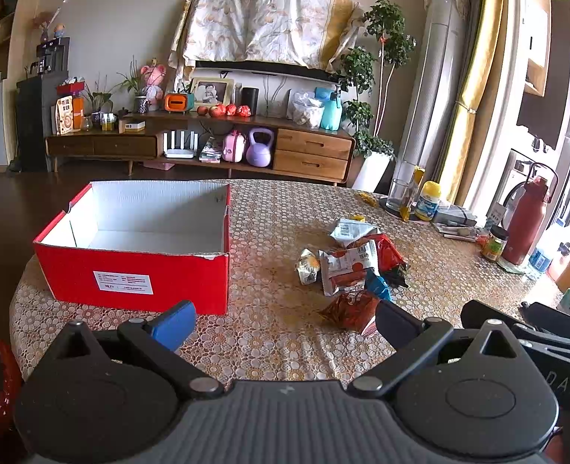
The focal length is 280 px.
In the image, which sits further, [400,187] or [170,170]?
[170,170]

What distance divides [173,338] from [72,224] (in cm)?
39.9

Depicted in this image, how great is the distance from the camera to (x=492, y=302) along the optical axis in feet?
1.498

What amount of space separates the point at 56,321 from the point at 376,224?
2.295ft

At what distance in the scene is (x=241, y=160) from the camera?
1897mm

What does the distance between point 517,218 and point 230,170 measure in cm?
186.9

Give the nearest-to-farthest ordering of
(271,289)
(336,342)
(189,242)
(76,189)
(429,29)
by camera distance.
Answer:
(336,342) → (271,289) → (189,242) → (429,29) → (76,189)

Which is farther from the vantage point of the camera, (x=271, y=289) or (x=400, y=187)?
(x=400, y=187)

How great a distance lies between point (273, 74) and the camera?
176.4cm

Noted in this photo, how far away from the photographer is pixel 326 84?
1.846 meters

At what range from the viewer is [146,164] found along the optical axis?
6.595 ft

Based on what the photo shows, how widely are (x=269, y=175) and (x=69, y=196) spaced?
60.75 inches

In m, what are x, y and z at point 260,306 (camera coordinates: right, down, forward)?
(-0.035, 0.106, 0.392)

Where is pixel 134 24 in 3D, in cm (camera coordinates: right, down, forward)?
(-120.8, -166.1, 151.8)

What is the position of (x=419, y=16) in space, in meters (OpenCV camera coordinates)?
(0.981, -1.580, 1.397)

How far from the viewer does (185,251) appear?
1.534 ft

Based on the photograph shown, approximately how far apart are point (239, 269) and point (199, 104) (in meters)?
1.806

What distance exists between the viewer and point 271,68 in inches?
67.99

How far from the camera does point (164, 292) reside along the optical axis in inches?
12.74

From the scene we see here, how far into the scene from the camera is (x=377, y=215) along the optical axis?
0.723 meters

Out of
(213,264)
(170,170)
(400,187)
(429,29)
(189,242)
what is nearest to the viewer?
(213,264)

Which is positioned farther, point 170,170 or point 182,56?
point 170,170

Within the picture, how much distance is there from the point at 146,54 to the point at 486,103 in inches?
98.12
